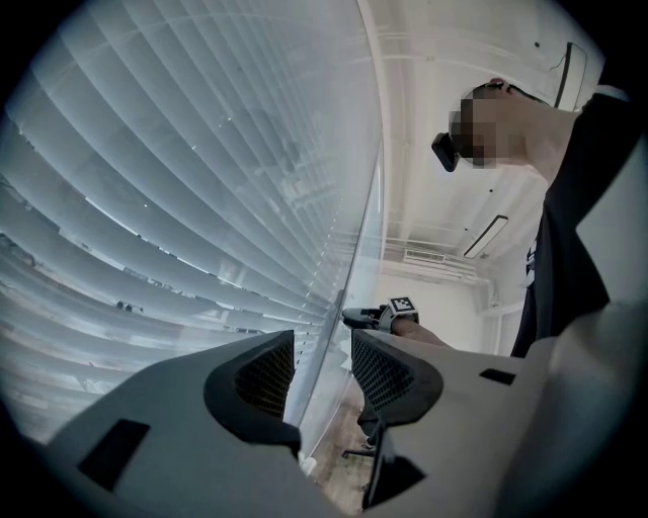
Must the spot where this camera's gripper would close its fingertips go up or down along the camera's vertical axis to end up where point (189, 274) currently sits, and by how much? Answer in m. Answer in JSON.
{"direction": "up", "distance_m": 0.040}

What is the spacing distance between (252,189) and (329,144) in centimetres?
21.8

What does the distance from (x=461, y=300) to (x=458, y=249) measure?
4.328ft

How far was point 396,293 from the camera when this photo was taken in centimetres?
358.0

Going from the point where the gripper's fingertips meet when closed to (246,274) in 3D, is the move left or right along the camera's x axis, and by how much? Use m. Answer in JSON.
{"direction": "left", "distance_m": 0.091}

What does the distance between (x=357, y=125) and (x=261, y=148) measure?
1.440 feet

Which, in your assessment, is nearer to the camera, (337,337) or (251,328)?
(251,328)

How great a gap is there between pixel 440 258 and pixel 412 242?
0.739 meters

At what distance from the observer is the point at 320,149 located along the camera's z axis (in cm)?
24.2

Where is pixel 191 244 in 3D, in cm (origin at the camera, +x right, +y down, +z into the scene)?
(-10.4, -1.1, 10.0)

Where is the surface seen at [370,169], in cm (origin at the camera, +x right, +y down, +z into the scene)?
(20.6, -38.4, 59.7)

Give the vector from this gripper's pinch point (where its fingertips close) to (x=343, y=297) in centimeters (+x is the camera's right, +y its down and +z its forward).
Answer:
(5.7, 7.0, 34.6)

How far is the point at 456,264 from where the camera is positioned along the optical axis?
281.2 cm

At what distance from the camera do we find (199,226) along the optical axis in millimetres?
104

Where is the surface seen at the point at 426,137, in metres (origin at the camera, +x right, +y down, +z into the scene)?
(1.321, -1.534, 1.419)

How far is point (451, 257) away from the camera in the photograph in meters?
2.902

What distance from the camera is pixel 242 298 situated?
157 millimetres

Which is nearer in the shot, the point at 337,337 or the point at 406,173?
the point at 337,337

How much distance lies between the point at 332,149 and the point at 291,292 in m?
0.297

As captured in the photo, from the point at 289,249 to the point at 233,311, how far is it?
0.367 feet

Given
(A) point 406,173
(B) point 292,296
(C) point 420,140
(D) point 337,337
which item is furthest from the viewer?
(A) point 406,173

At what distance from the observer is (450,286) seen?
3244 millimetres

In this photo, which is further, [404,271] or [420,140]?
[404,271]

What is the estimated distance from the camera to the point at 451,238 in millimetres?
2769

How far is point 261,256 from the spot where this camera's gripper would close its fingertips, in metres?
0.117

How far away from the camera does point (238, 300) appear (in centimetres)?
15.2

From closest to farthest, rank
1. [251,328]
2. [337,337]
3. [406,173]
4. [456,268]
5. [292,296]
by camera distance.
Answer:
[251,328] < [292,296] < [337,337] < [406,173] < [456,268]
